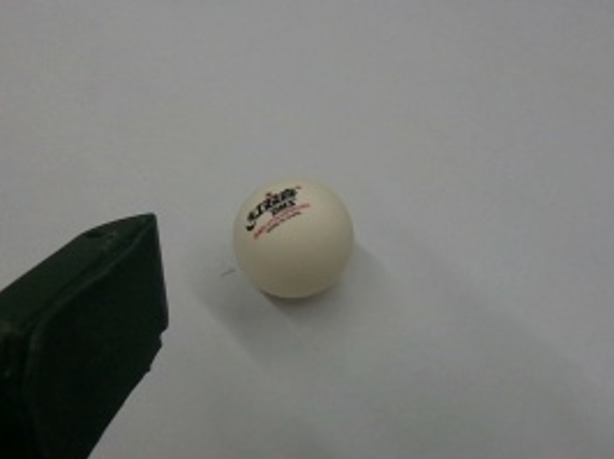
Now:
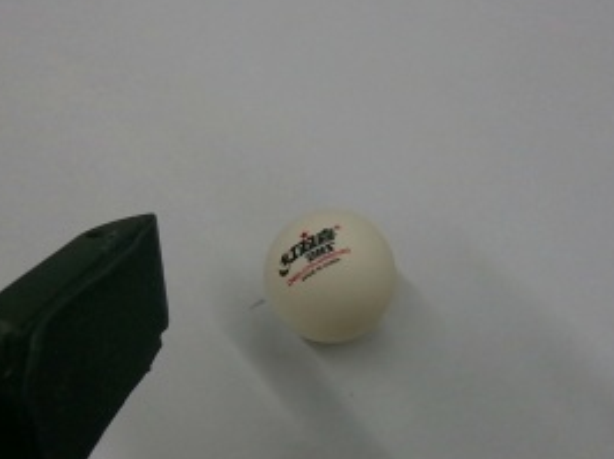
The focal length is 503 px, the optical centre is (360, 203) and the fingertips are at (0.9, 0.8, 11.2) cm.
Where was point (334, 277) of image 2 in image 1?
[296, 230]
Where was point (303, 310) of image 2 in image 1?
[267, 262]
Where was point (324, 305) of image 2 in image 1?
[286, 258]
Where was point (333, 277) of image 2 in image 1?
[295, 231]
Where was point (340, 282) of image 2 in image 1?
[301, 236]
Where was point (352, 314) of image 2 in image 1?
[312, 268]
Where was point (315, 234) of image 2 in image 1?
[278, 192]
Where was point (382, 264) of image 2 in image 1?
[339, 223]
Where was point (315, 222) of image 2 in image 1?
[278, 185]
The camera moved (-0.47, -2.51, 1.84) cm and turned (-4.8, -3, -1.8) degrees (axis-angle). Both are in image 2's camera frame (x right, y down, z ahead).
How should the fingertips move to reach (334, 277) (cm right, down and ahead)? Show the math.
Match in image 1: (296, 230)
Lens distortion: small
Corrected for the turn = (296, 230) rotated by (4.8, 3, 1.8) degrees = (323, 186)
Shift in y = 186 - 277 = -91 px
Pixels from centre = 186 - 203 = -17 px
Depth = (focal length * move down - pixels from centre * move ahead) / shift = (503 * (-2.51) - (-17) * 1.84) / (-91) = (-1262.53 - (-31.28)) / (-91) = -1231.25 / (-91) = 13.5 cm
Right of the camera = (x - centre x) * depth / focal length = (334 - 360) * 13.5 / 503 = -0.7 cm
Down from the camera = (y - centre y) * depth / focal length = (277 - 203) * 13.5 / 503 = 2.0 cm
From the fingertips = (right, down, depth) - fingertips = (-0.7, 2.0, 13.5) - (0.9, 0.8, 11.2) = (-1.6, 1.2, 2.3) cm
Would the fingertips close on that exact spot? no
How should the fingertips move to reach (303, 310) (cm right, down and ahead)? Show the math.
Match in image 1: (267, 262)
Lens distortion: small
Corrected for the turn = (267, 262) rotated by (4.8, 3, 1.8) degrees = (293, 217)
Shift in y = 217 - 310 = -93 px
Pixels from centre = 217 - 203 = 14 px
Depth = (focal length * move down - pixels from centre * move ahead) / shift = (503 * (-2.51) - 14 * 1.84) / (-93) = (-1262.53 - 25.76) / (-93) = -1288.29 / (-93) = 13.9 cm
Right of the camera = (x - centre x) * depth / focal length = (303 - 360) * 13.9 / 503 = -1.6 cm
Down from the camera = (y - centre y) * depth / focal length = (310 - 203) * 13.9 / 503 = 3.0 cm
From the fingertips = (right, down, depth) - fingertips = (-1.6, 3.0, 13.9) - (0.9, 0.8, 11.2) = (-2.5, 2.2, 2.7) cm
Would the fingertips close on that exact spot? no
